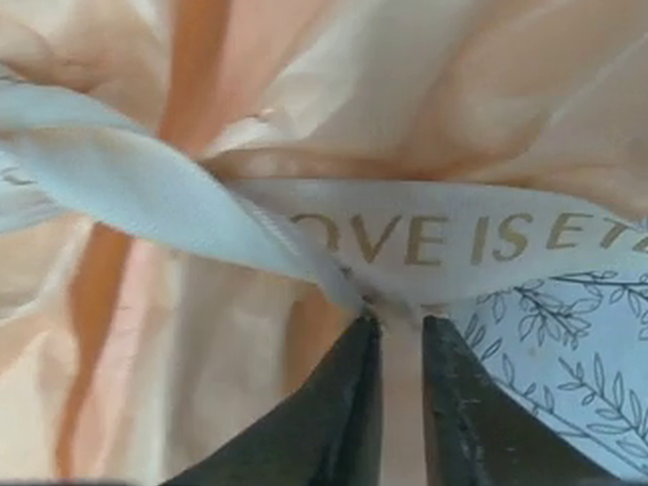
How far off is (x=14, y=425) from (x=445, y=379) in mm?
100

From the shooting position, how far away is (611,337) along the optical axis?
19.4 centimetres

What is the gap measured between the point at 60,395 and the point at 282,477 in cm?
10.2

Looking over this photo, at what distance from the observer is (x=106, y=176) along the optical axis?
138 millimetres

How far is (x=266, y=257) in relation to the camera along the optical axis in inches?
5.55

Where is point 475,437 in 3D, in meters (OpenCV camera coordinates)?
(0.016, 0.021, 0.091)

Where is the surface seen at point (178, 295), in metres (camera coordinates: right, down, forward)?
(-0.024, 0.009, 0.146)

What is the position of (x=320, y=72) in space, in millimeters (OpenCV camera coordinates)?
(0, -26, 131)

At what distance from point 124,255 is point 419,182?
0.056 metres

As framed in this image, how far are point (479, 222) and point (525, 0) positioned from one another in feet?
0.132

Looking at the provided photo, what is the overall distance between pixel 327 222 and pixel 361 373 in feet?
0.124

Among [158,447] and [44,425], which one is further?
[44,425]

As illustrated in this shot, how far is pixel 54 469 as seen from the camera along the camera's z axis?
6.96 inches

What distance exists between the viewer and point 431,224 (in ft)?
0.503

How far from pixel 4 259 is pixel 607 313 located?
0.418 ft

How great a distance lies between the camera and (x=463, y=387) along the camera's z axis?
108mm

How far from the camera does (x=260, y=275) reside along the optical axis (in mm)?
149

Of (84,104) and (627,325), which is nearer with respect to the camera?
(84,104)

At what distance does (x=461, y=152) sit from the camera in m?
0.149

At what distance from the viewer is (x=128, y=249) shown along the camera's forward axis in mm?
161
